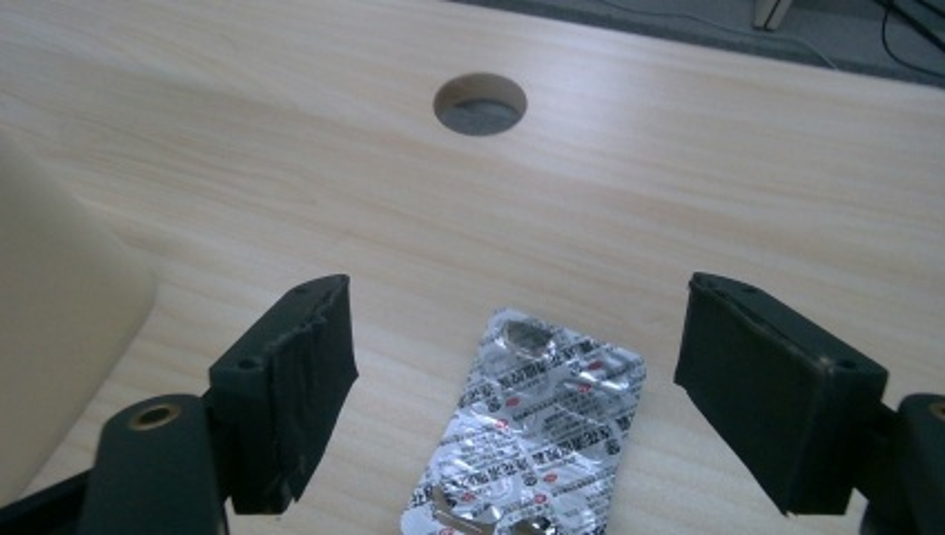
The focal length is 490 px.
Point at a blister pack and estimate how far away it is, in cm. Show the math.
Pixel: (520, 473)
Opposite edges: (450, 419), (614, 477)
Size in the image = sqrt((614 - 450)^2 + (477 - 419)^2) = 174 px
Real size ≈ 5.6 cm
Distance from the camera = focal length * real size / size in the image = 490 * 5.6 / 174 = 15.8 cm
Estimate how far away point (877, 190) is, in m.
0.22
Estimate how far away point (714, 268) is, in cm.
20.3
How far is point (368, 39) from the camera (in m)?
0.29
